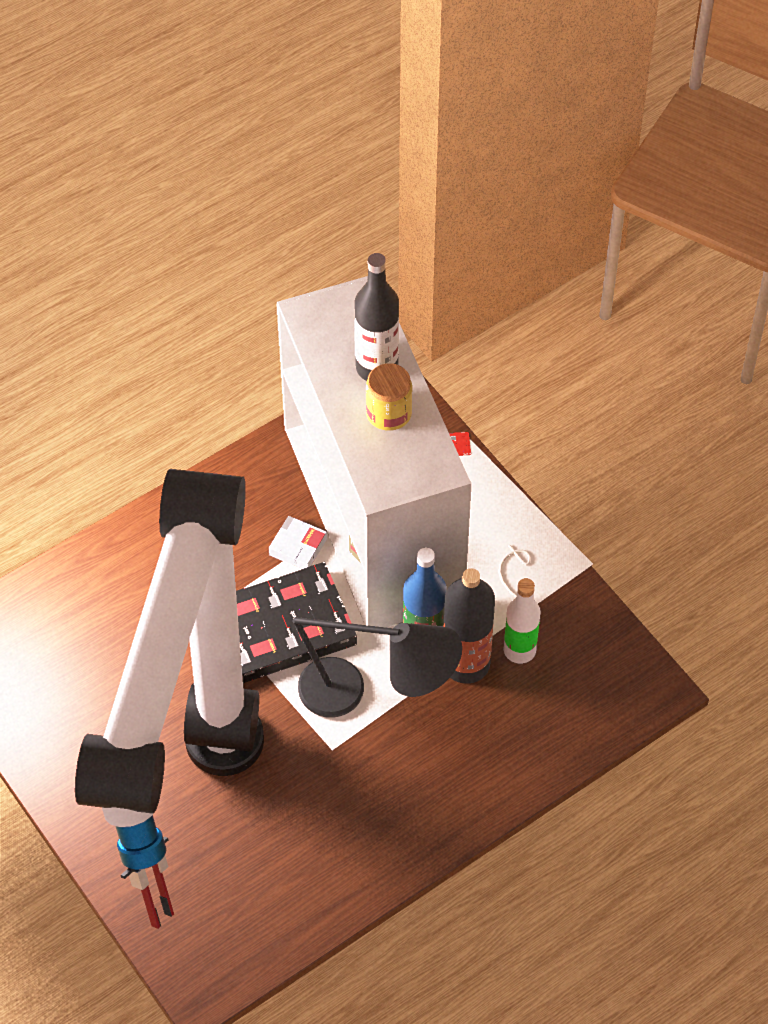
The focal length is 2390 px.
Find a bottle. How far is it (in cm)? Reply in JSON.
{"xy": [376, 320], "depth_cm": 404.2}
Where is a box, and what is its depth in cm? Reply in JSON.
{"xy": [297, 543], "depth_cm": 446.8}
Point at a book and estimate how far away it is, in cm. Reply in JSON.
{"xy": [276, 626], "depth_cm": 436.4}
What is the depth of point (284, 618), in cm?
437.3
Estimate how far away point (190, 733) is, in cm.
415.9
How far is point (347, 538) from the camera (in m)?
4.498
